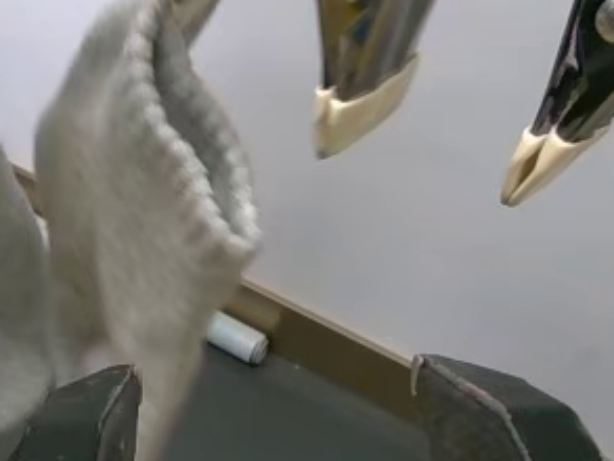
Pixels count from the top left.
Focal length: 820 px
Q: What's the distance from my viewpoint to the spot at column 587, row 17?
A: Roughly 19.5 centimeters from the viewpoint.
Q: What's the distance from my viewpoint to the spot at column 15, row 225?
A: Roughly 28.0 centimeters from the viewpoint.
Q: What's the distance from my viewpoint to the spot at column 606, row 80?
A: Roughly 19.9 centimeters from the viewpoint.
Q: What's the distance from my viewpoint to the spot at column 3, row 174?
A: Roughly 27.3 centimeters from the viewpoint.
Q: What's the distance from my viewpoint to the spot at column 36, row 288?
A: Roughly 29.1 centimeters from the viewpoint.
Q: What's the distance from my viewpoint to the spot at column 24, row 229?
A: Roughly 28.3 centimeters from the viewpoint.
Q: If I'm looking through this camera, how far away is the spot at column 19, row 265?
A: It's 28.5 centimeters away.
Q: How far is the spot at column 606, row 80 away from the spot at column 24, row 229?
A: About 19.1 centimeters.
